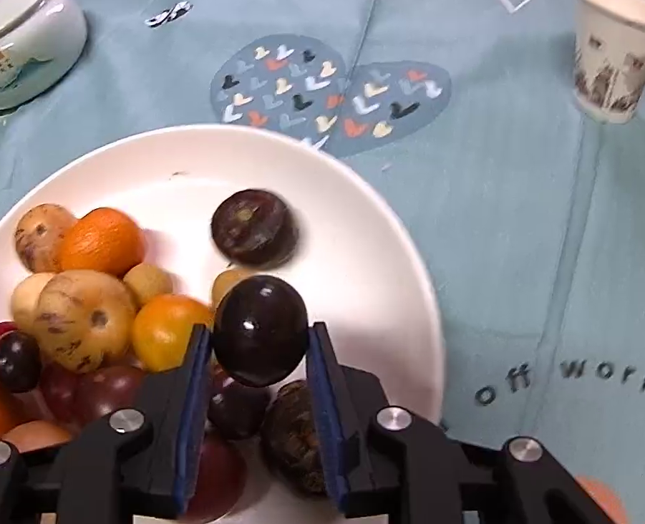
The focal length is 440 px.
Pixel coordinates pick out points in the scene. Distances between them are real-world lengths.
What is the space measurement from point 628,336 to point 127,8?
0.491 m

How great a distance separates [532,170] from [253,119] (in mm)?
178

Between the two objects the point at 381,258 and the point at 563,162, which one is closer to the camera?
the point at 381,258

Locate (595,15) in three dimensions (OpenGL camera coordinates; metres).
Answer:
(0.178, 0.145, -0.203)

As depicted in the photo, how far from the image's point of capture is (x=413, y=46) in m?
0.294

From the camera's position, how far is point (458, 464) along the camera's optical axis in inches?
2.97

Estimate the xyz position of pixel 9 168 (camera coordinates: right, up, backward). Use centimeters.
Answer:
(-23.2, 6.7, -26.2)

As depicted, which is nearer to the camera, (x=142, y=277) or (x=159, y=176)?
(x=142, y=277)

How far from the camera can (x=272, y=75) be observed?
293 millimetres

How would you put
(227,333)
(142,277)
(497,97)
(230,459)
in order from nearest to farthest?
(227,333), (230,459), (142,277), (497,97)

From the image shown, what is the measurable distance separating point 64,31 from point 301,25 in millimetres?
207

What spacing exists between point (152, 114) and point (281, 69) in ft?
0.326

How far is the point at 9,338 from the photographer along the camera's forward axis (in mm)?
155

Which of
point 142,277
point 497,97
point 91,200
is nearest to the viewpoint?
point 142,277

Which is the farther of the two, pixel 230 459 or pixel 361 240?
pixel 361 240

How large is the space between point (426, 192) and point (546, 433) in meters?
0.140

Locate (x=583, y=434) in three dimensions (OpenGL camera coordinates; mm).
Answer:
(123, -81, -167)

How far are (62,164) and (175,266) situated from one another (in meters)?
0.133

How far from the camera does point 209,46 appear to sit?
0.314 metres

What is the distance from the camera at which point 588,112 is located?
0.253 m

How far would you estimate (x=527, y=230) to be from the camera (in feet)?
0.720

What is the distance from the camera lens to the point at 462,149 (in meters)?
0.248

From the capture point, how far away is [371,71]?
28.4 cm
